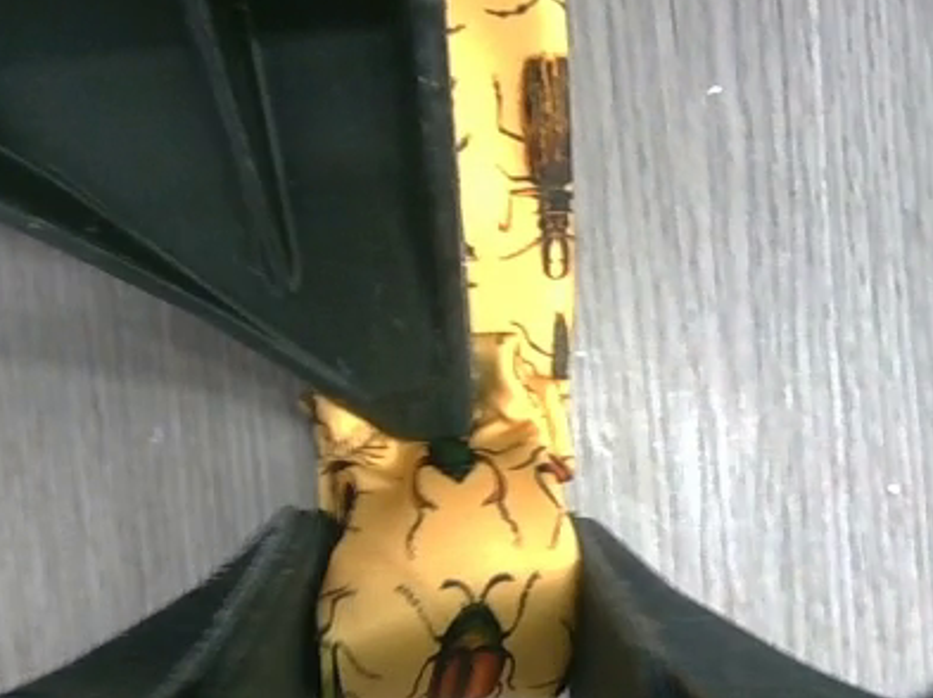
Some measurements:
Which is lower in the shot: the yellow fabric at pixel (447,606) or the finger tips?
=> the yellow fabric at pixel (447,606)
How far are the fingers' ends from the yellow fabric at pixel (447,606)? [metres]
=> 0.023 m
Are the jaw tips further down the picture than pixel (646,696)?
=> no
